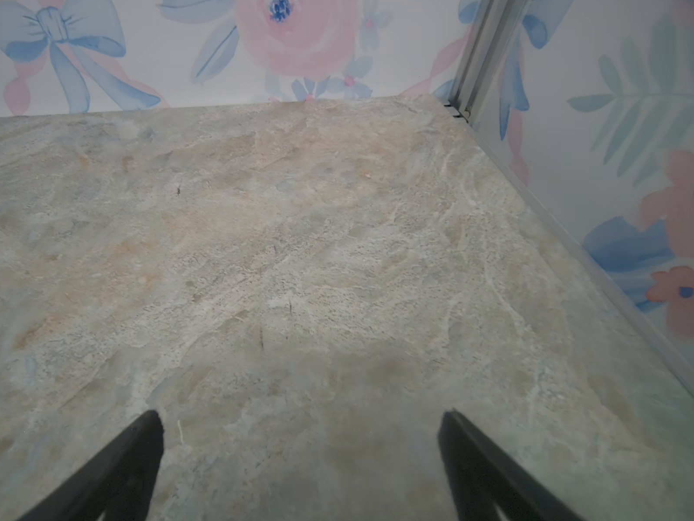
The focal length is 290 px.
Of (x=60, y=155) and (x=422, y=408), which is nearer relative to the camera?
(x=422, y=408)

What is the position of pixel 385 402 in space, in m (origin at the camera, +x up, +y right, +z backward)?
(-0.072, 0.020, -0.163)

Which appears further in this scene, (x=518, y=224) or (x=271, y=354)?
(x=518, y=224)

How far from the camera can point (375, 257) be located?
0.740ft

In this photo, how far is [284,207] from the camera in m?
0.249

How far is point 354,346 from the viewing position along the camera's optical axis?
0.180 meters

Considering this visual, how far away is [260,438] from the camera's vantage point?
0.473 feet

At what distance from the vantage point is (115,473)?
0.210ft

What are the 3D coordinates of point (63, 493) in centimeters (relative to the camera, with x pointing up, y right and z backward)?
(-4.7, -6.0, -5.5)

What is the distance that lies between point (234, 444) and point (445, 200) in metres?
0.237

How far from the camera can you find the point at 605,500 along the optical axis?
0.496 ft

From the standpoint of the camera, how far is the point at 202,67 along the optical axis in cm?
34.2

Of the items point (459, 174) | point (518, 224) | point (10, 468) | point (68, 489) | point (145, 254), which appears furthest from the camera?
point (459, 174)

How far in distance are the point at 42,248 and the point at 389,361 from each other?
0.867ft

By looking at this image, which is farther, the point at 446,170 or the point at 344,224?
the point at 446,170

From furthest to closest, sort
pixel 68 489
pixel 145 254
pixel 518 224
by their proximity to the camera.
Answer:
pixel 518 224 > pixel 145 254 > pixel 68 489

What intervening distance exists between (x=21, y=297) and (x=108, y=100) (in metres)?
0.284

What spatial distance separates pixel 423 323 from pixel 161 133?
32.5 cm

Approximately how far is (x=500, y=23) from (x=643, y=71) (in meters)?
0.169

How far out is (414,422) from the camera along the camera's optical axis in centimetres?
15.9

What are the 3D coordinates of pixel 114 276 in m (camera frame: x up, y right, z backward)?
(-0.010, -0.166, -0.189)

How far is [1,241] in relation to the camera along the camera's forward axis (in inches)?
7.65

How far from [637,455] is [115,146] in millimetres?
451
